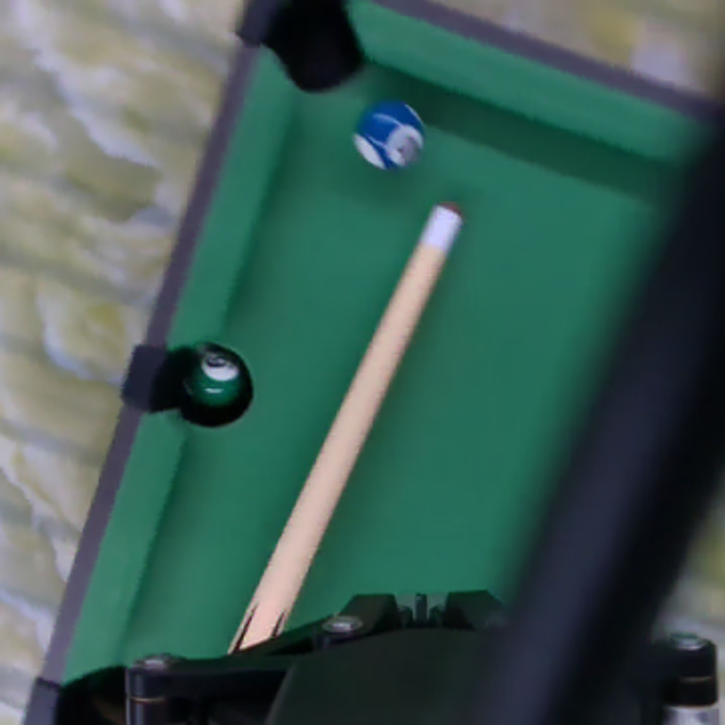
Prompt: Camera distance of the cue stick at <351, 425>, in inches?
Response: I'd say 14.2 inches.

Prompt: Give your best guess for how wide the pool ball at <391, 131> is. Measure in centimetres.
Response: My estimate is 2.6 centimetres.

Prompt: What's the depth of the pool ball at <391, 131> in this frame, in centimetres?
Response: The camera is 34.5 centimetres from the pool ball at <391, 131>.

